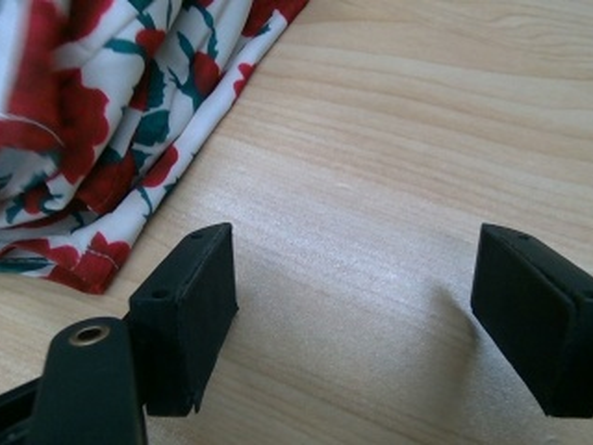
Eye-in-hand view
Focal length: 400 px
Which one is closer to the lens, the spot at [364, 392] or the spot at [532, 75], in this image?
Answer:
The spot at [364, 392], by the look of it.
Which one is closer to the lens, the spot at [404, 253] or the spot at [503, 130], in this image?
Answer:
The spot at [404, 253], by the look of it.
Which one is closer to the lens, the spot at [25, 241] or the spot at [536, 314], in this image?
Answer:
The spot at [536, 314], by the look of it.
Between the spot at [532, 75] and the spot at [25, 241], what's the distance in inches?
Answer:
7.0 in or so.
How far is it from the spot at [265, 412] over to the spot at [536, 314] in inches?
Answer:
I'd say 2.5 in.
